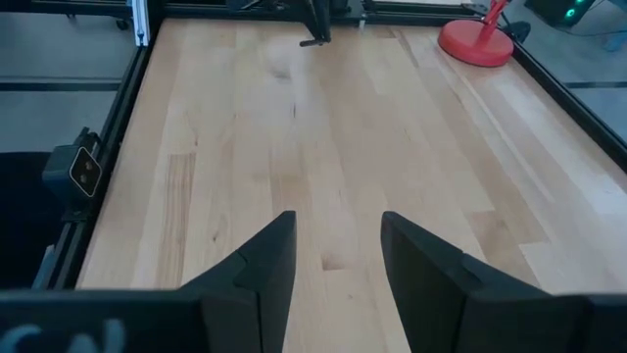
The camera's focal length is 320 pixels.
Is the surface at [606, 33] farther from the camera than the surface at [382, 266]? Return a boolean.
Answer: True
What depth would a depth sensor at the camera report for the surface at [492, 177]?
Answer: 0.450 m
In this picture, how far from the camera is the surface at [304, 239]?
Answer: 0.361 m
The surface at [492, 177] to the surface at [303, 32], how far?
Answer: 0.470 m
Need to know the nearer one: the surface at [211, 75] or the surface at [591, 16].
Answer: The surface at [211, 75]
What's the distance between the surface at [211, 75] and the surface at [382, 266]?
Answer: 0.420 m
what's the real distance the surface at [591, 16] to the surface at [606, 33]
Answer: 0.335 m
